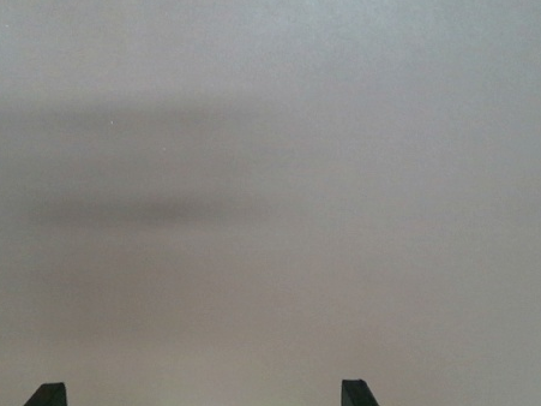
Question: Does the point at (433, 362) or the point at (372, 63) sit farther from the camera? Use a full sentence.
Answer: Between the point at (433, 362) and the point at (372, 63), the greater distance from the camera belongs to the point at (433, 362).

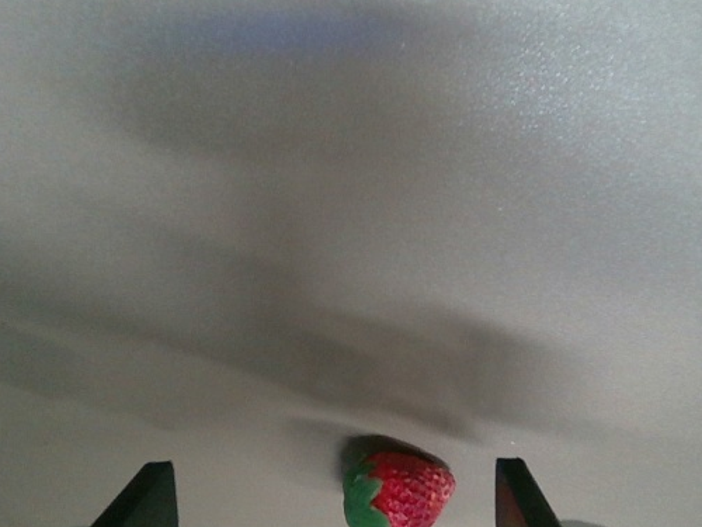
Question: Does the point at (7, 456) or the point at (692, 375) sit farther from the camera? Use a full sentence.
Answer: Between the point at (7, 456) and the point at (692, 375), the greater distance from the camera belongs to the point at (7, 456).

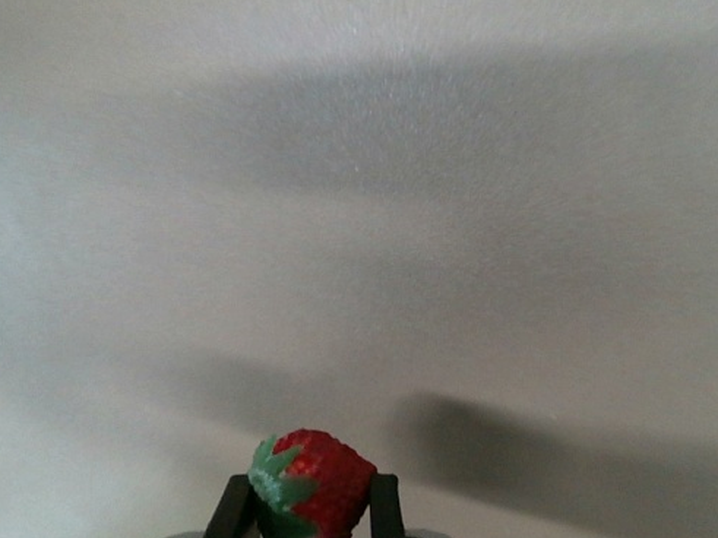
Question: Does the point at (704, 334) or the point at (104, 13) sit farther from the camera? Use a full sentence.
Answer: Between the point at (704, 334) and the point at (104, 13), the greater distance from the camera belongs to the point at (104, 13).

